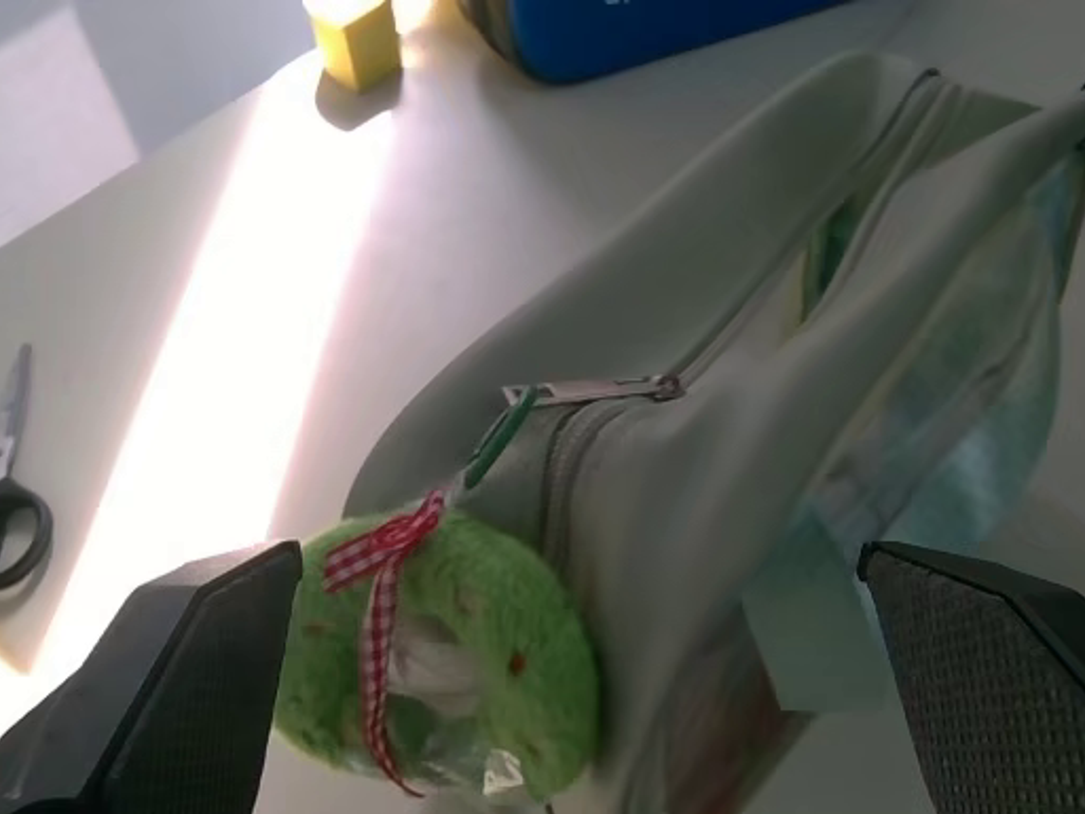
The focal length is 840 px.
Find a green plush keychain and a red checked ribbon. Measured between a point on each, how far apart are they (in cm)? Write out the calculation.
Green plush keychain: pixel (489, 709), depth ≈ 14.8 cm
Red checked ribbon: pixel (381, 550), depth ≈ 14.9 cm
Offset across the image ≈ 3.4 cm
Depth offset = 14.9 - 14.8 = 0.1 cm
Total distance = √(offset across the image² + depth offset²) = √(3.4² + 0.1²) = 3.4 cm
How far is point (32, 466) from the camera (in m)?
0.396
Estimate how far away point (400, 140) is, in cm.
54.4
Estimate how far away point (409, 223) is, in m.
0.484
